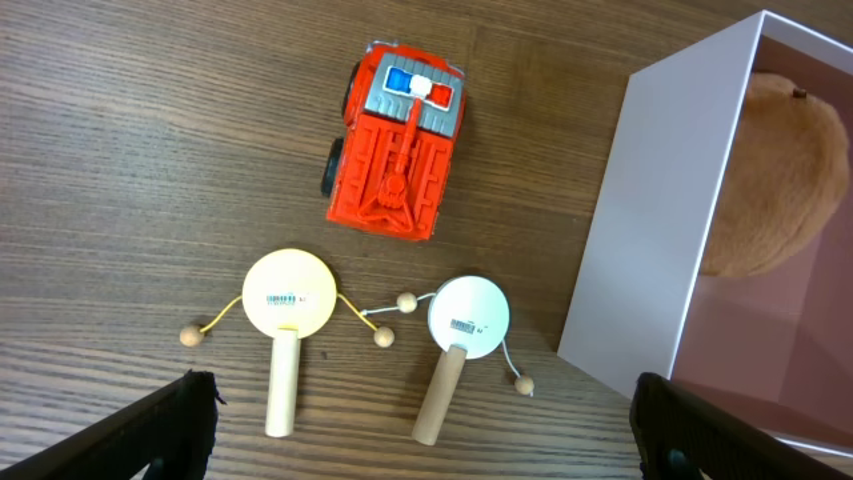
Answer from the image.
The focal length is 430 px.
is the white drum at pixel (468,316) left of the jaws No.
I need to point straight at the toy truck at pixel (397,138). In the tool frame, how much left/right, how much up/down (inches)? 0.5 inches left and 1.2 inches up.
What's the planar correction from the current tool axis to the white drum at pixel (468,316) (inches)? 1.0 inches right and 3.2 inches down.
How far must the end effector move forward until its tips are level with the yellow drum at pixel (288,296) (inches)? 5.0 inches.
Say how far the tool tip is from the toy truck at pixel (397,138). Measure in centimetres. 12.1 centimetres.
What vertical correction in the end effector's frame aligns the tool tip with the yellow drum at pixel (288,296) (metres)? 0.059 metres down.
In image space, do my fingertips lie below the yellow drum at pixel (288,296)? Yes.
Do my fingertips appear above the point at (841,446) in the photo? Yes.
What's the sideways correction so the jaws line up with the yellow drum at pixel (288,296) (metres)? 0.075 metres left.
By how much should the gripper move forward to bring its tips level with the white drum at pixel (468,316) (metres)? 0.141 metres.
